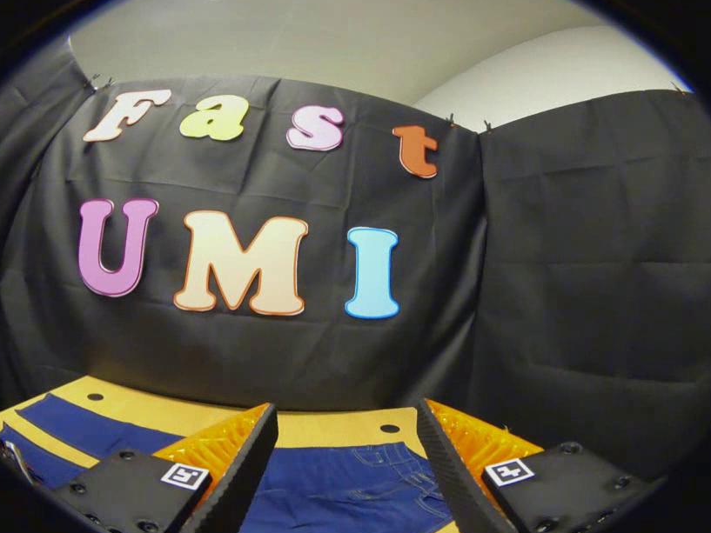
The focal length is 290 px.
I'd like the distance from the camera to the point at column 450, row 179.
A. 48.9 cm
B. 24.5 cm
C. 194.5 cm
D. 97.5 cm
D

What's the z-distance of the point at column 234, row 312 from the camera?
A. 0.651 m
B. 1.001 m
A

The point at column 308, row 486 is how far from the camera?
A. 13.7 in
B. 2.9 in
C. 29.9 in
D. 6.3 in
A

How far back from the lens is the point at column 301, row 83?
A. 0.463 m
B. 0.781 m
B

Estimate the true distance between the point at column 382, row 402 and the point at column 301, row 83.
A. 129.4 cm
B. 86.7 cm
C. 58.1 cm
A

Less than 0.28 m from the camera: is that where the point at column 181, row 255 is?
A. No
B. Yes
A

